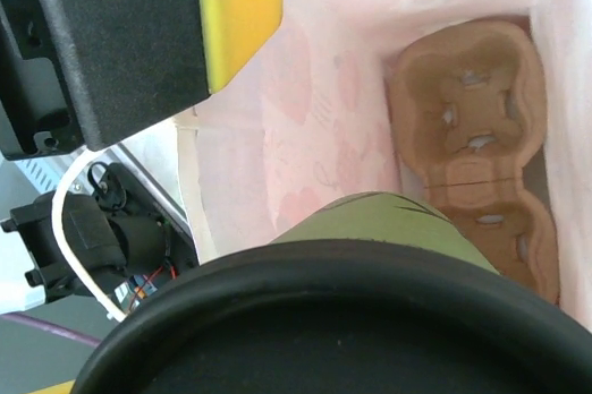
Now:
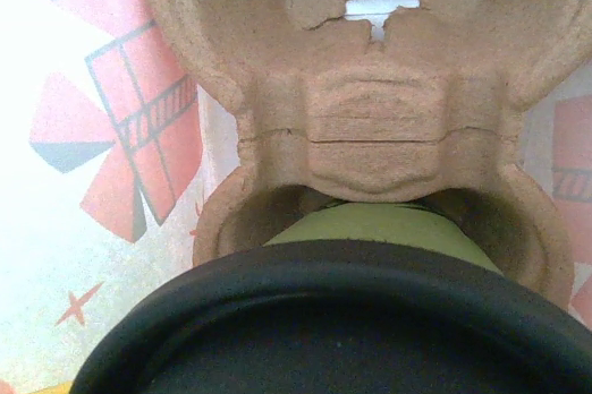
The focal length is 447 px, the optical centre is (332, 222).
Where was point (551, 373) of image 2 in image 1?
on the gripper
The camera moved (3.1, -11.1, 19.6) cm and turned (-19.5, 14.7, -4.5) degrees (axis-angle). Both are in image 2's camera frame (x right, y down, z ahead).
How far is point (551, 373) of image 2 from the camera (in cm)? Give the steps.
Match in image 1: it moves with the camera, so can't triangulate
Estimated depth: about 5.6 cm
